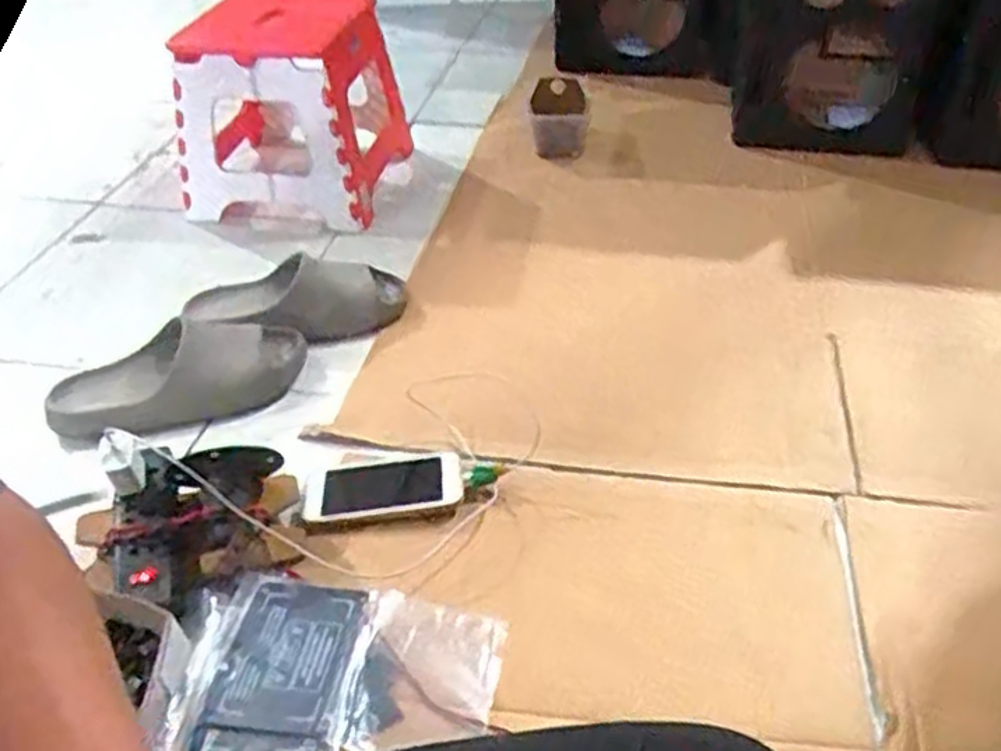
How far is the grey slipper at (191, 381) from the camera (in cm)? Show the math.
Edges: (45, 399), (307, 348)
Physical span parallel to the image plane: about 30.7 cm
Apparent span = sqrt((307 - 45)^2 + (399 - 348)^2) = 267 px
Focal length: about 890 px
Depth = focal length * physical span / apparent span = 890 * 30.7 / 267 = 102.3 cm
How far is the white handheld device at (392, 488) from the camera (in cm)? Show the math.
Edges: (302, 502), (463, 480)
Physical span parallel to the image plane: about 16.8 cm
Apparent span = sqrt((463 - 302)^2 + (502 - 480)^2) = 162 px
Depth = focal length * physical span / apparent span = 890 * 16.8 / 162 = 92.3 cm
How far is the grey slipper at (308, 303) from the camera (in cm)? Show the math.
Edges: (199, 293), (384, 329)
Physical span parallel to the image plane: about 24.0 cm
Apparent span = sqrt((384 - 199)^2 + (329 - 293)^2) = 188 px
Depth = focal length * physical span / apparent span = 890 * 24.0 / 188 = 113.6 cm
